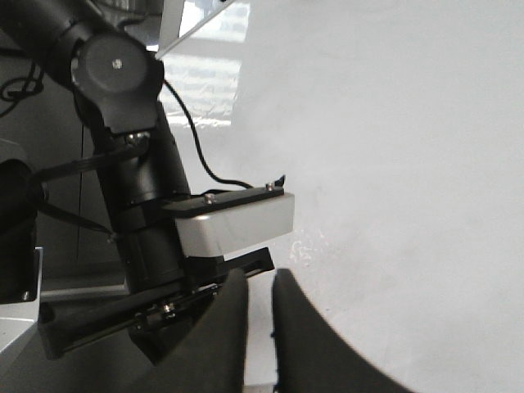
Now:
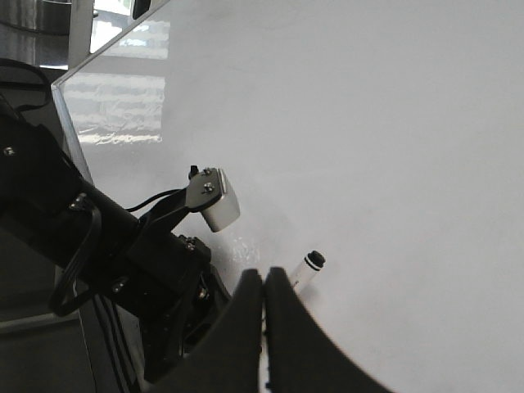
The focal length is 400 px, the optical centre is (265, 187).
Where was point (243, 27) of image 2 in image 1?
[336, 13]
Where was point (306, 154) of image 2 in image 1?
[401, 153]
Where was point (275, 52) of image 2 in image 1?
[371, 41]
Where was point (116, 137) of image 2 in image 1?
[203, 121]
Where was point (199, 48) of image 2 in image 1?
[288, 34]
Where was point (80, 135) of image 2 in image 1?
[169, 117]
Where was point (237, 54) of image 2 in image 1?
[328, 42]
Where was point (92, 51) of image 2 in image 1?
[182, 33]
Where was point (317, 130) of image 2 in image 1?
[415, 128]
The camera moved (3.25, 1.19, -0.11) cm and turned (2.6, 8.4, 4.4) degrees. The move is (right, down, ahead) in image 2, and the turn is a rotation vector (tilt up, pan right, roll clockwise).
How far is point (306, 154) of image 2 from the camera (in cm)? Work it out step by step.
In image 1: (401, 153)
Lens distortion: small
With the camera's turn undone = (401, 153) rotated by (-2.6, -8.4, -4.4) degrees = (336, 164)
Shift in x = 336 - 306 = 30 px
Pixels from centre = 336 - 265 = 71 px
Depth = (focal length * move right - pixels from centre * move ahead) / shift = (400 * 3.25 - 71 * (-0.11)) / 30 = (1300 - (-7.81)) / 30 = 1307.81 / 30 = 43.6 cm
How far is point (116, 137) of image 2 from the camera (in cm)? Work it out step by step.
In image 1: (203, 121)
Lens distortion: small
With the camera's turn undone = (203, 121) rotated by (-2.6, -8.4, -4.4) degrees = (137, 145)
Shift in x = 137 - 116 = 21 px
Pixels from centre = 137 - 265 = -128 px
Depth = (focal length * move right - pixels from centre * move ahead) / shift = (400 * 3.25 - (-128) * (-0.11)) / 21 = (1300 - 14.08) / 21 = 1285.92 / 21 = 61.2 cm
